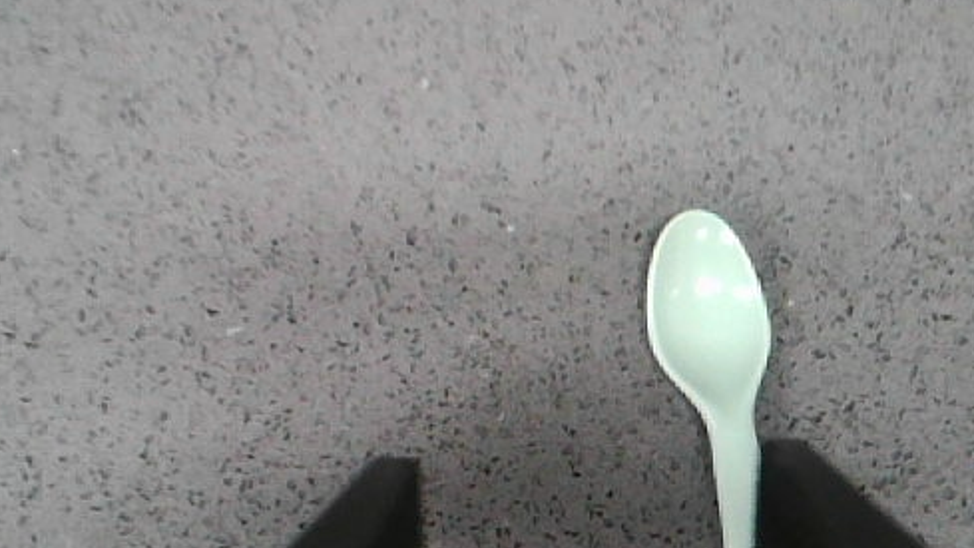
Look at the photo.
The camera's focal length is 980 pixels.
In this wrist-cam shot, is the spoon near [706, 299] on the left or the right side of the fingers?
Right.
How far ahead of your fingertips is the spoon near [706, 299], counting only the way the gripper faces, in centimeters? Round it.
14 cm.
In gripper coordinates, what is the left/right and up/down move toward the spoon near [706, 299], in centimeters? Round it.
3 cm right / 3 cm down.
